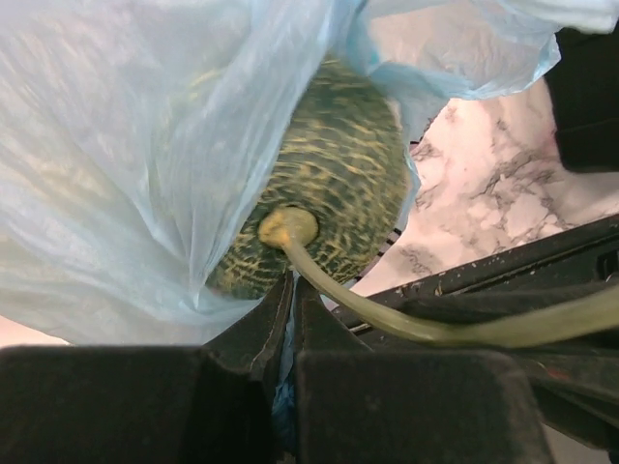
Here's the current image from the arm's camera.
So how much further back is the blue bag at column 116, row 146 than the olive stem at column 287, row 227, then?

It's 3.5 inches deeper.

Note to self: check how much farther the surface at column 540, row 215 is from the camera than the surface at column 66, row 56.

About 7.0 inches.

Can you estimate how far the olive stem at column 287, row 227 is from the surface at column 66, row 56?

approx 7.2 inches

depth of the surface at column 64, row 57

Estimated at 8.4 inches.

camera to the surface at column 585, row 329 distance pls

Somewhere near 3.5 inches.

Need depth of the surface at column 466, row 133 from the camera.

13.9 inches or so.

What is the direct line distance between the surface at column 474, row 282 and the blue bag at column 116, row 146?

About 12.8 inches, straight-line.

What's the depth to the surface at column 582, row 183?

Maybe 16.1 inches.

